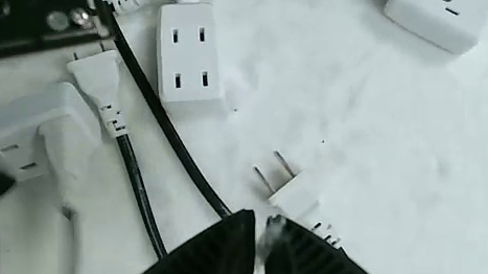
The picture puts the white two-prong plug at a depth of 22 centimetres.
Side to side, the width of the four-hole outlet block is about 3 centimetres.
